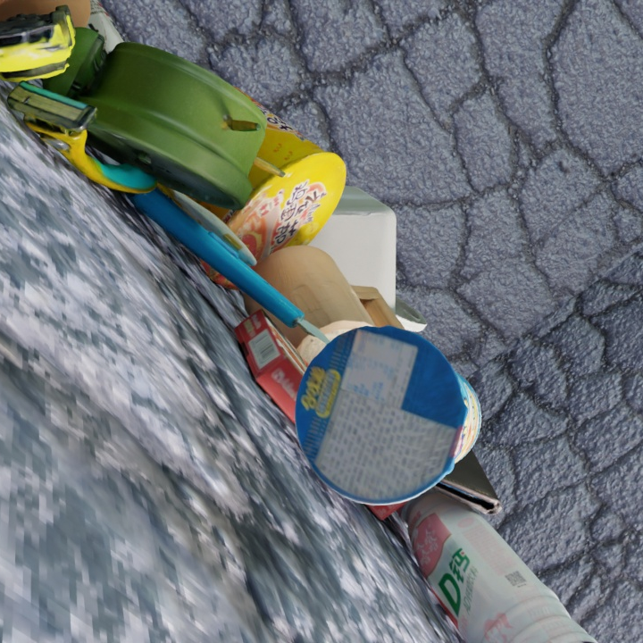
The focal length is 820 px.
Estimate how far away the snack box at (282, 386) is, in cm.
55.4
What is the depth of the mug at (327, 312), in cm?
64.2
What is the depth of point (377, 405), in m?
0.44
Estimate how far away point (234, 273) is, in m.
0.53
